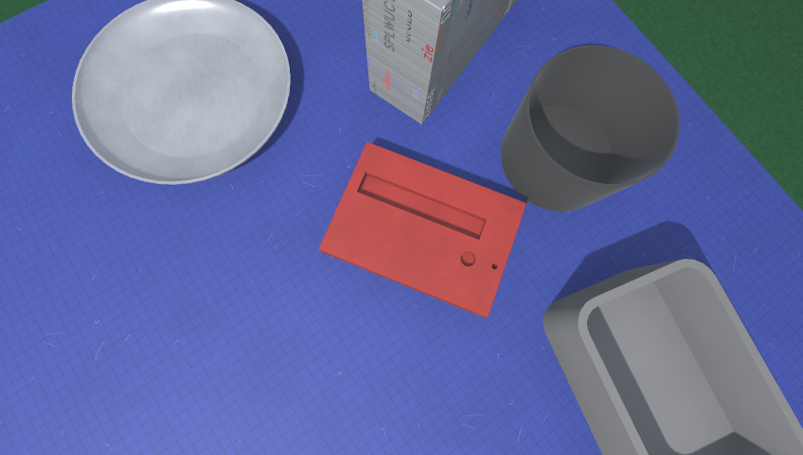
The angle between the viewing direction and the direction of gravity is 13°.
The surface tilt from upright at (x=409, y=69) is 0°.
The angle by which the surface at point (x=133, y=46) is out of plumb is 70°.
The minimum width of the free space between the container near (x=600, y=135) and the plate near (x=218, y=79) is 19.0 cm.
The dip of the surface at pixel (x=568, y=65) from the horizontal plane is 88°.
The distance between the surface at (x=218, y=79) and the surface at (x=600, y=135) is 35.1 cm.
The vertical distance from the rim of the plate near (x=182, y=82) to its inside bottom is 1.6 cm.
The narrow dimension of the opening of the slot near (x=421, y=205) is 1.8 cm.
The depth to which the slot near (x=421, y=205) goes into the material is 0.8 cm.
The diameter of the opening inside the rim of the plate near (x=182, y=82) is 17.8 cm.
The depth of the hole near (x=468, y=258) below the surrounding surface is 0.5 cm.
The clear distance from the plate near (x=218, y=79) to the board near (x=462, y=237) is 7.5 cm.
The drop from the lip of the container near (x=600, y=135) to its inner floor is 7.6 cm.
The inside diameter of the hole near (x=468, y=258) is 1.2 cm.
